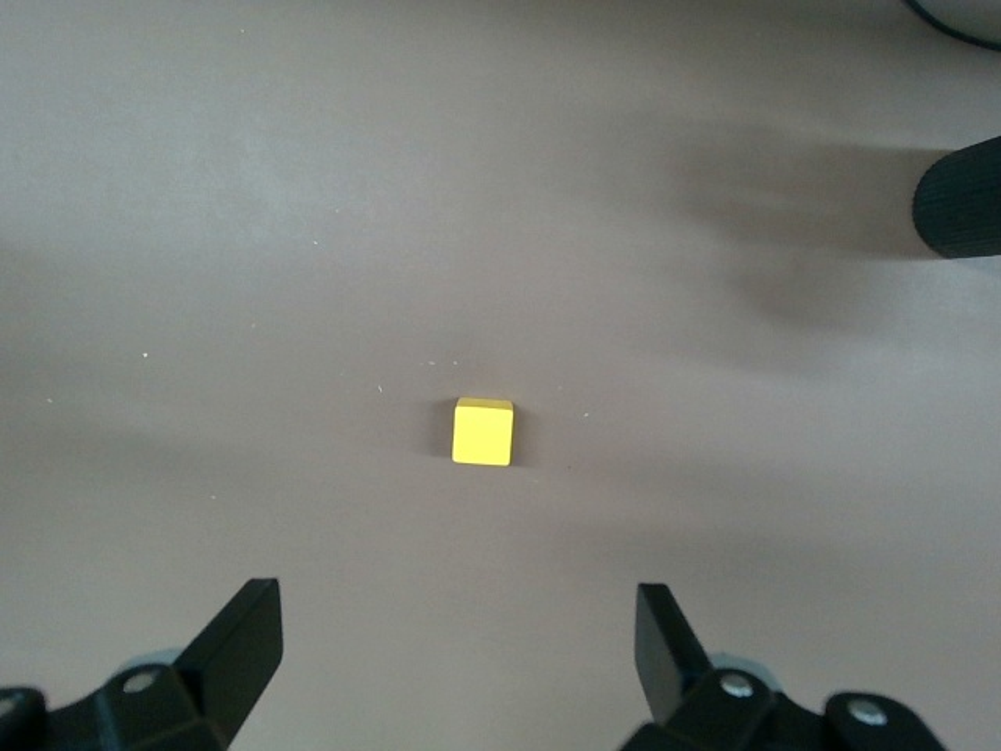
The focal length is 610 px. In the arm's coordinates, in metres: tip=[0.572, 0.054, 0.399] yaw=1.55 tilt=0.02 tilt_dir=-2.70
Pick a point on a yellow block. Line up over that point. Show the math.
Yellow block: at (485, 421)
Spot straight below the gripper: (491, 404)
Error right in the image ≈ -0.005 m
Error up in the image ≈ -0.013 m
Image right, in the arm's axes = (cos(yaw), sin(yaw)) = (cos(1.55), sin(1.55)) = (0.021, 1.000)
Image up, in the arm's axes = (-sin(yaw), cos(yaw)) = (-1.000, 0.021)
Move = error right × image right + error up × image up = -0.005 × (0.021, 1.000) + (-0.013) × (-1.000, 0.021) = (0.013, -0.005) m
New position = tip + move = (0.572, 0.054) + (0.013, -0.005) = (0.585, 0.049) m
Distance to move = √(0.013² + (-0.005)²) = 0.014 m
Lined up before moving (within 0.02 m)? 0.014 < 0.02, so yes
